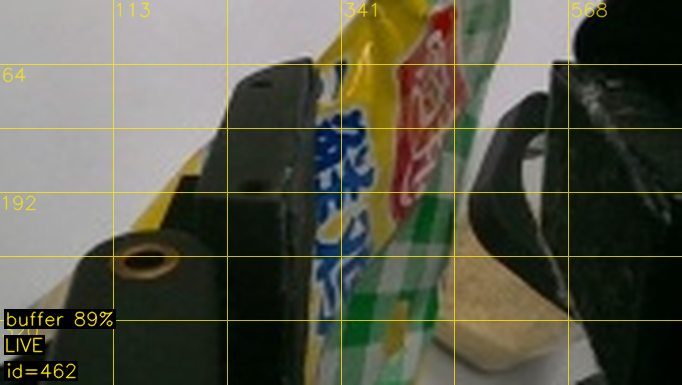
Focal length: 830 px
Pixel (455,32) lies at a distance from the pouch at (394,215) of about four centimetres.
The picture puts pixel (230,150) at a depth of nine centimetres.
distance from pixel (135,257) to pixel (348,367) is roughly ten centimetres
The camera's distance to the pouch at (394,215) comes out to seventeen centimetres.
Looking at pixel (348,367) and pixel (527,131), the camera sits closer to pixel (348,367).
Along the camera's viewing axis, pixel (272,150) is nine centimetres out.
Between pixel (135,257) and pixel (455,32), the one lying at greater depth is pixel (455,32).
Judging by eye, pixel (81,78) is thirty-one centimetres from the camera.
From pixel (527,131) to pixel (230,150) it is twenty-three centimetres.
